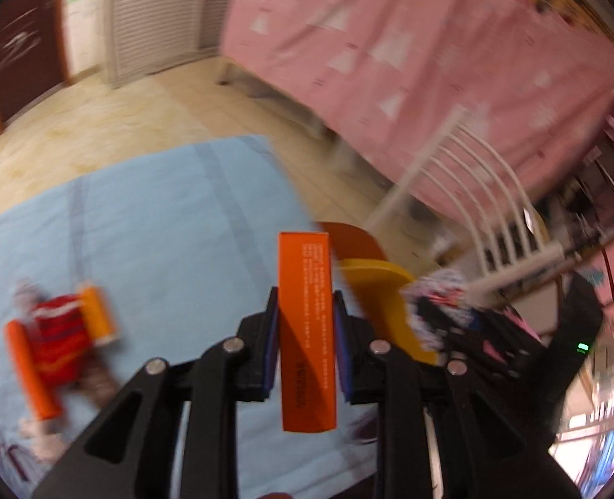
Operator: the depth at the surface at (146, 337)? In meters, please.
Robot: In this image, the depth of the surface at (146, 337) is roughly 0.169 m.
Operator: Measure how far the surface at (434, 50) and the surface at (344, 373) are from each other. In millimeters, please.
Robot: In the real scene, the surface at (434, 50) and the surface at (344, 373) are separated by 1255 mm, point to point.
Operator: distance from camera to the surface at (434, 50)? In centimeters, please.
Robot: In this image, the depth of the surface at (434, 50) is roughly 75.6 cm.
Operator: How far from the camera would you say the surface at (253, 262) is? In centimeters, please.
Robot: The distance between the lens and the surface at (253, 262) is 22.8 cm.
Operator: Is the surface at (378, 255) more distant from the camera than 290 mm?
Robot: Yes
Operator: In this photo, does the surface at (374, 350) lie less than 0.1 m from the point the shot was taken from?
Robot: Yes
